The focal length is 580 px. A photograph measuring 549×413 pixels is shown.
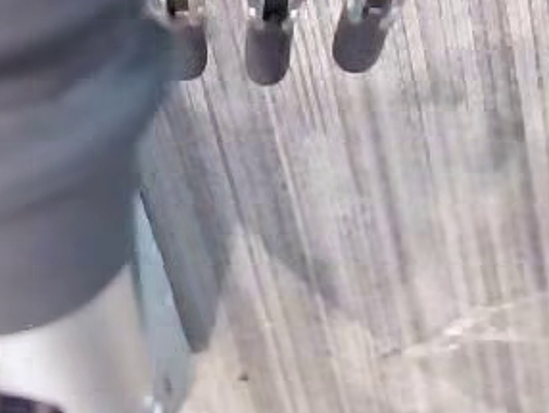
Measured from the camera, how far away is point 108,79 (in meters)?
0.052

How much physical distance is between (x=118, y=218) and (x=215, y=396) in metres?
0.596

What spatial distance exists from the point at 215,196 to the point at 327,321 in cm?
15.8

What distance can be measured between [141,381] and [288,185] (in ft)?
1.438

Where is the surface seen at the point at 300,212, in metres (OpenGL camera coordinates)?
(0.023, -0.005, -0.519)

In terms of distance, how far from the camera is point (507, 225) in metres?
0.488

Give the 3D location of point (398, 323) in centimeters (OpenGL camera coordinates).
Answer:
(11.2, -10.5, -54.6)

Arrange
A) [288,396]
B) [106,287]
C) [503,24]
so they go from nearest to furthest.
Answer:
[106,287], [503,24], [288,396]

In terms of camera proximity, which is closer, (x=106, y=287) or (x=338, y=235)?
(x=106, y=287)

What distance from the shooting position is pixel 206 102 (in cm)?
49.5

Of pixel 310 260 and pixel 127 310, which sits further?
pixel 310 260

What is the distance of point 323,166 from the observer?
497 millimetres

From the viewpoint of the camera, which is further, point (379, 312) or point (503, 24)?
point (379, 312)

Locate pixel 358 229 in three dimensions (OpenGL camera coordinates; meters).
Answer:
(0.073, -0.020, -0.516)

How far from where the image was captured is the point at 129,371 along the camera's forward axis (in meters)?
0.073

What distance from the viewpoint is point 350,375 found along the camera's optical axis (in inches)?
22.83

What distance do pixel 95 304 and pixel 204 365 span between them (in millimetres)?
566

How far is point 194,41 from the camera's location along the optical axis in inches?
5.50

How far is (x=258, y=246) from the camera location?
54.2cm

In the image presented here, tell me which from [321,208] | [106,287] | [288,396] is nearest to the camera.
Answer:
[106,287]

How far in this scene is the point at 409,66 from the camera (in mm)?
449

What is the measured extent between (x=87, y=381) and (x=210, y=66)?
0.438m
